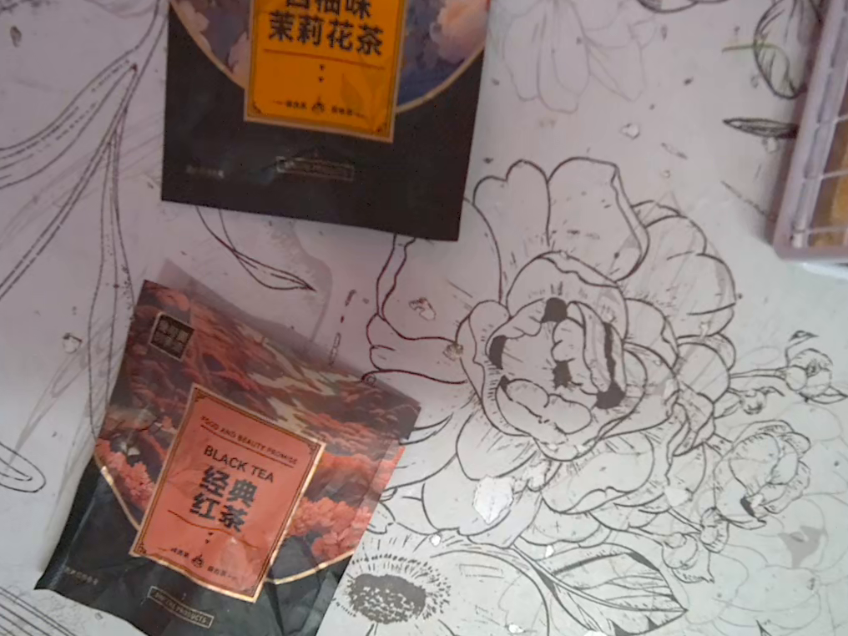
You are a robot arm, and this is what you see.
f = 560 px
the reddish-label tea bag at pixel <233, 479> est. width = 7 cm
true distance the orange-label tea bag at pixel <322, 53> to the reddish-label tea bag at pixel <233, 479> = 10 cm
